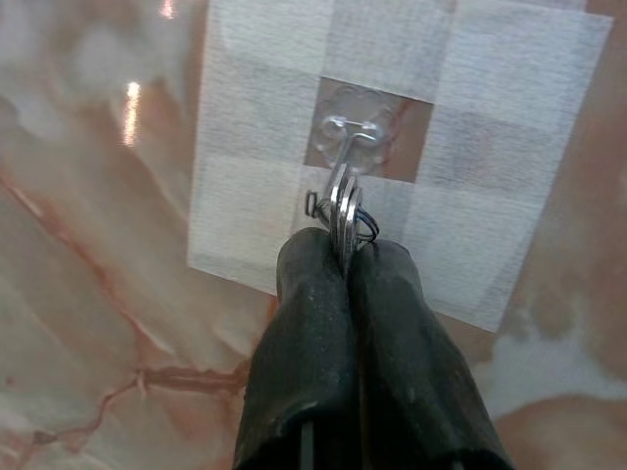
Input: Point <246, 237> — depth?
a. 6.7 cm
b. 48.8 cm
c. 25.2 cm
d. 13.0 cm
Output: d. 13.0 cm
Input: Point <3, 301> — depth?
a. 16.8 cm
b. 33.7 cm
c. 136.3 cm
d. 67.8 cm
Output: a. 16.8 cm
Input: Point <612, 49> — depth?
a. 4.2 cm
b. 9.1 cm
c. 0.9 cm
d. 2.0 cm
Output: b. 9.1 cm
Input: Point <60, 315> — depth?
a. 11.4 cm
b. 16.3 cm
Output: b. 16.3 cm
Input: Point <111, 439> — depth?
a. 28.0 cm
b. 18.5 cm
Output: b. 18.5 cm
